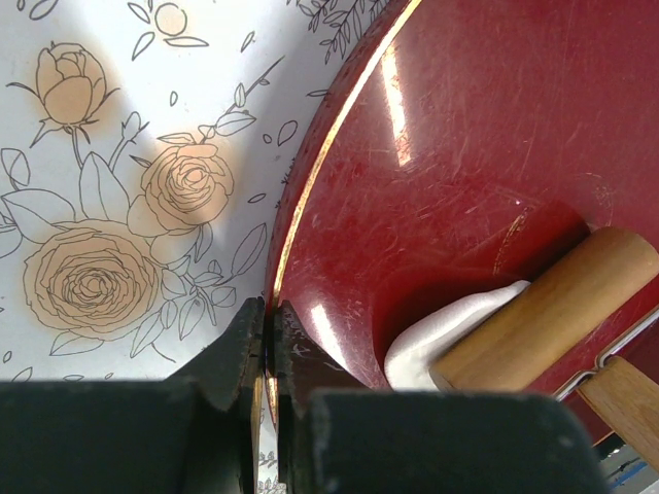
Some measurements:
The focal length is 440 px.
[request] Is the dough at (444, 329) inside 4cm of the manipulator's finger tips?
a. No b. Yes
[reply] a
